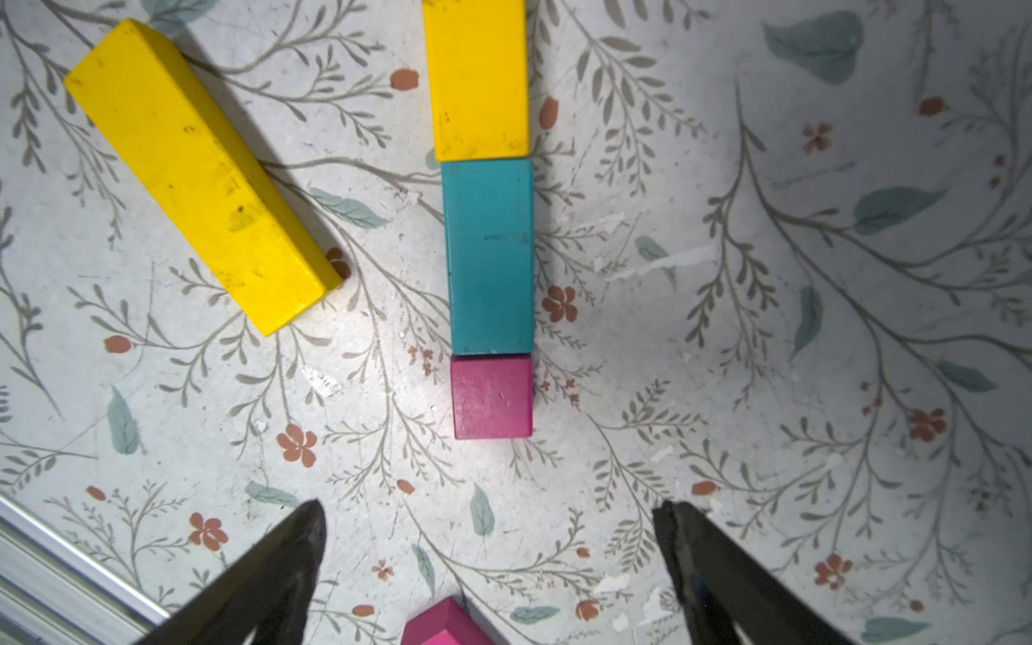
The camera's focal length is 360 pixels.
the short magenta block located at (492, 381) breadth: 2.9 cm
the short magenta block located at (492, 381) ↔ the teal block located at (489, 189) distance: 6.1 cm
the teal block located at (489, 189) - width: 2.8 cm
